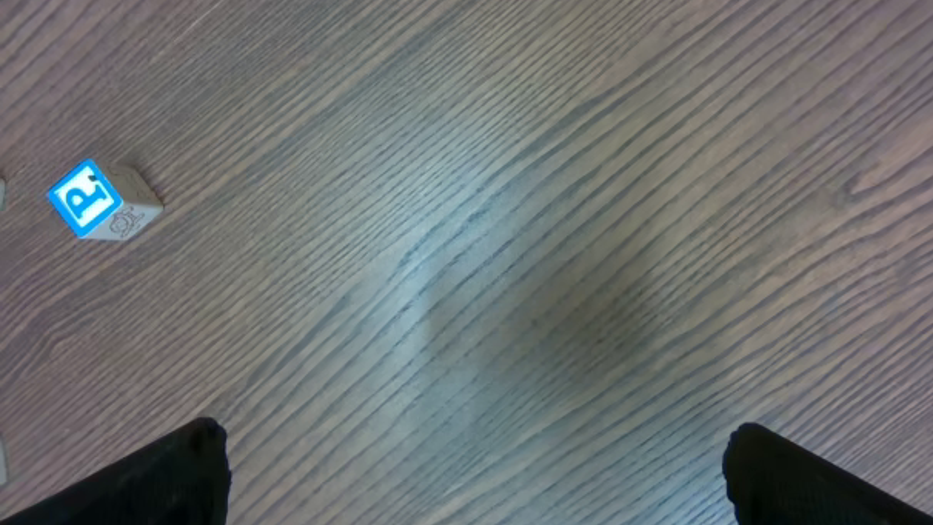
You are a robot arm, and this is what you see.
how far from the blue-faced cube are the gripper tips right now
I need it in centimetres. approx. 25.6 cm
